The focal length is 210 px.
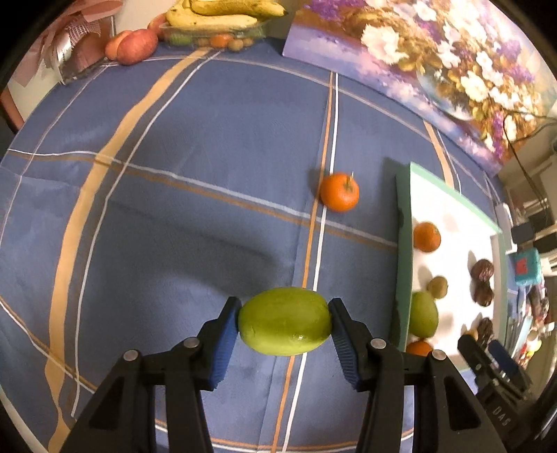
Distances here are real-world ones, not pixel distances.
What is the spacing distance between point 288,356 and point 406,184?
0.203 m

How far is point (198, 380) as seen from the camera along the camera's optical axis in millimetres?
60

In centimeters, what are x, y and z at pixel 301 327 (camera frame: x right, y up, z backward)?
(0.9, -3.8, -9.4)

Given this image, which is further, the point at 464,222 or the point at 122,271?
the point at 464,222

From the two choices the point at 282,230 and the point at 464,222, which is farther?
the point at 464,222

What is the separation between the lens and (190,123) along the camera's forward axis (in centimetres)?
18.2

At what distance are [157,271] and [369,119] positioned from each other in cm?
30.7

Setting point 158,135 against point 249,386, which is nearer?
point 249,386

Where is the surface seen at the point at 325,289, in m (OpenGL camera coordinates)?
(0.036, -0.036, -0.171)

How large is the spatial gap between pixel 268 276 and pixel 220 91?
0.729 ft

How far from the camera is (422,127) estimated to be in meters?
0.283

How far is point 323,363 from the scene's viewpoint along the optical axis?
0.154 meters

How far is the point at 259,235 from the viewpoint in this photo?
0.557ft

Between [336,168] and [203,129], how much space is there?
0.464 feet

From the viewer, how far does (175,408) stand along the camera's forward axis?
42 millimetres

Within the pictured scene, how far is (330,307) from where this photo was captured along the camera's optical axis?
0.107 m

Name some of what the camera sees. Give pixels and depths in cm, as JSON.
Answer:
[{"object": "desk", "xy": [174, 209], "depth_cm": 15.9}, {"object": "tray", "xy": [404, 244], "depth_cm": 18.3}, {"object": "green fruit", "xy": [284, 326], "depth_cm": 9.3}]

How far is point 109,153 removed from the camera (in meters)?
0.153
